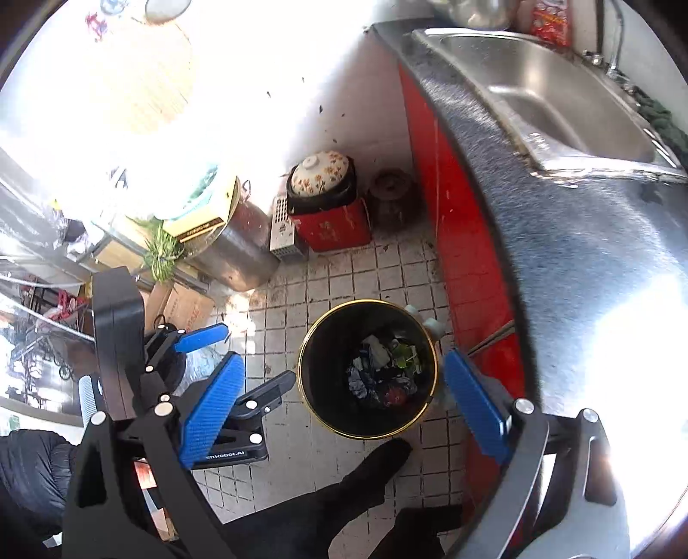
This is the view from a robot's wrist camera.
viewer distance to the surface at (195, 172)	67.5 centimeters
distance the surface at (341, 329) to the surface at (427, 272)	57.0 centimeters
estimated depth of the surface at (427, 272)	99.4 centimeters
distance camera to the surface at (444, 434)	74.6 centimeters
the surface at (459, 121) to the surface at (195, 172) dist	76.1 centimeters
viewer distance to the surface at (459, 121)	23.1 centimeters
